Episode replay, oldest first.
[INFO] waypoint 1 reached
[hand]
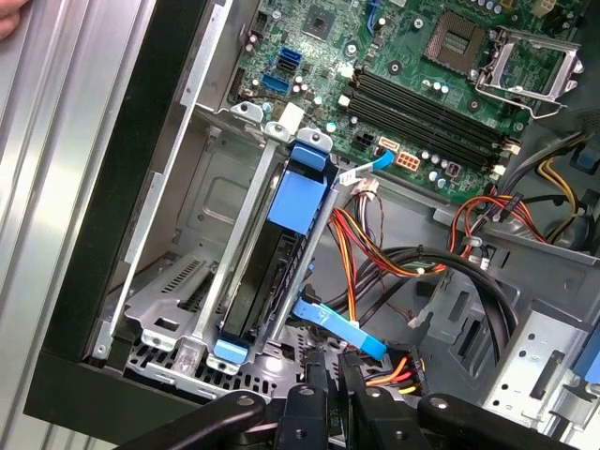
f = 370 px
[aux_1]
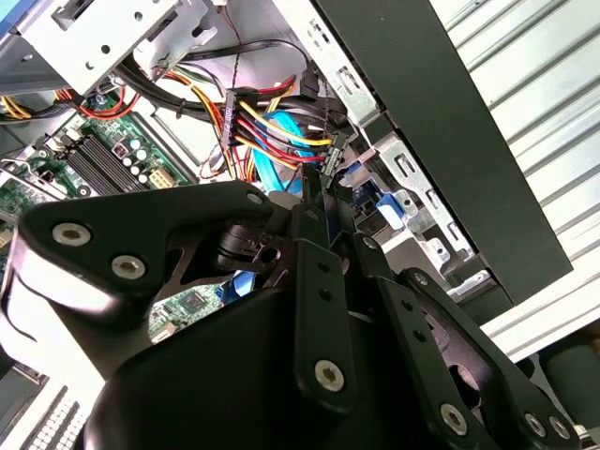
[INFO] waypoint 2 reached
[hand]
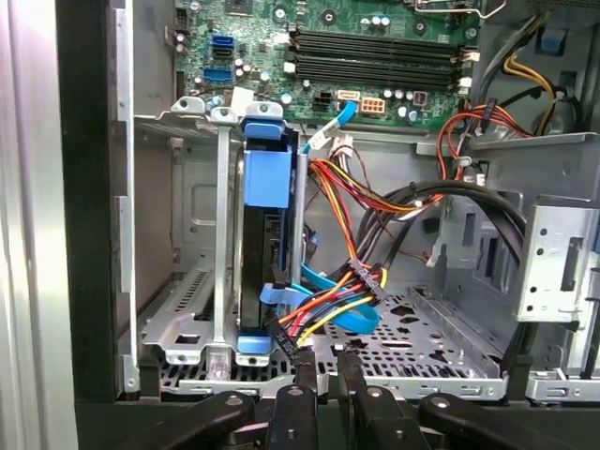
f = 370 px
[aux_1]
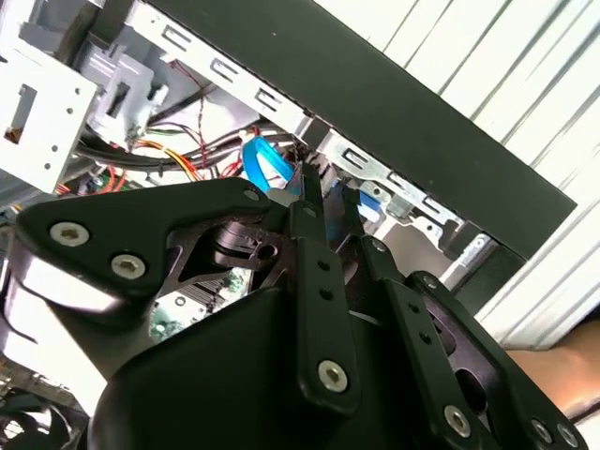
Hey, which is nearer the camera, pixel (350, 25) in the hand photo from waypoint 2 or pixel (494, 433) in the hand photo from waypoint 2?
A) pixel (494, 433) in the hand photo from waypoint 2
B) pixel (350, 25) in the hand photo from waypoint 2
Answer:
A
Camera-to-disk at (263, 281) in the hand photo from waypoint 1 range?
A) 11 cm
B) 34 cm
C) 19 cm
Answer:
C
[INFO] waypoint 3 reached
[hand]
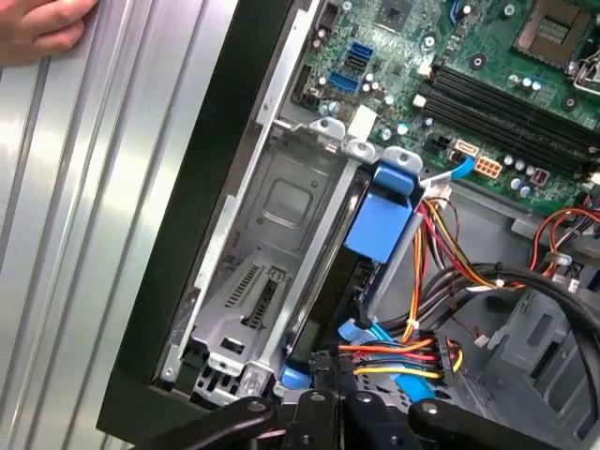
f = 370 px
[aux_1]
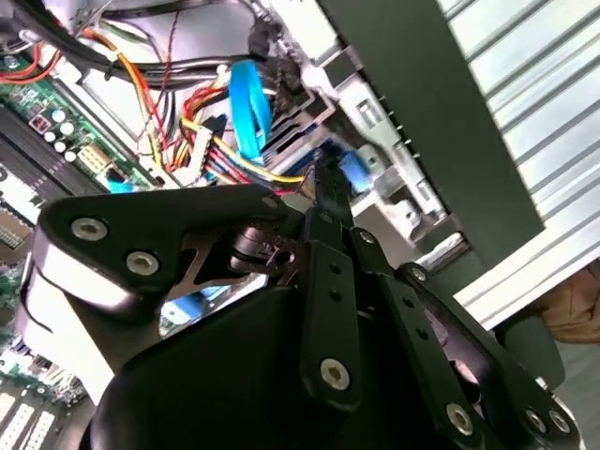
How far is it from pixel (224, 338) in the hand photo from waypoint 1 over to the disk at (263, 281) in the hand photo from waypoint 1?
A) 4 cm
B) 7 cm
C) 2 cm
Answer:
A
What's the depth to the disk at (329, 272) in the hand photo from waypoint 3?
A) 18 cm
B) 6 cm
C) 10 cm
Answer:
A
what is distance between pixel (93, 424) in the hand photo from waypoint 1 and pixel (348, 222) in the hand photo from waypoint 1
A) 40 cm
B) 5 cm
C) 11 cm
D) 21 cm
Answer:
D
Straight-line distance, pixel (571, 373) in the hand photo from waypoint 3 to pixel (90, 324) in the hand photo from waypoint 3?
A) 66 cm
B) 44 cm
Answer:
B
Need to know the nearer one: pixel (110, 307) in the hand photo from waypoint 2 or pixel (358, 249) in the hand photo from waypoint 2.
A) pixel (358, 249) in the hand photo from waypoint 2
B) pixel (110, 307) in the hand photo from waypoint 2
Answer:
B
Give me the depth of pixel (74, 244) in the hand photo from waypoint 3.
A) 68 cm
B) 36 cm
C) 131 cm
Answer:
B
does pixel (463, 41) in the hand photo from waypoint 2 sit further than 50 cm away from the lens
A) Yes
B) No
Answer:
B
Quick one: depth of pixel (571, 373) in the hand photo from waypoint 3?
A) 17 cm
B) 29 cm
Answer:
B
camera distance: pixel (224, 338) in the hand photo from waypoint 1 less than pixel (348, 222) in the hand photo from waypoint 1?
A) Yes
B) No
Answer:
A
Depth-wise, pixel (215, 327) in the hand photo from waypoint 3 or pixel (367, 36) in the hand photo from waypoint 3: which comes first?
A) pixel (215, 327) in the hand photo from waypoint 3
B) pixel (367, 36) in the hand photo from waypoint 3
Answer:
A
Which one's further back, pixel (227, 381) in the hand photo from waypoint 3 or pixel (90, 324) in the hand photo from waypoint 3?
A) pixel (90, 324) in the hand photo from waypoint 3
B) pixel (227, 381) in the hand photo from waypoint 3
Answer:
A
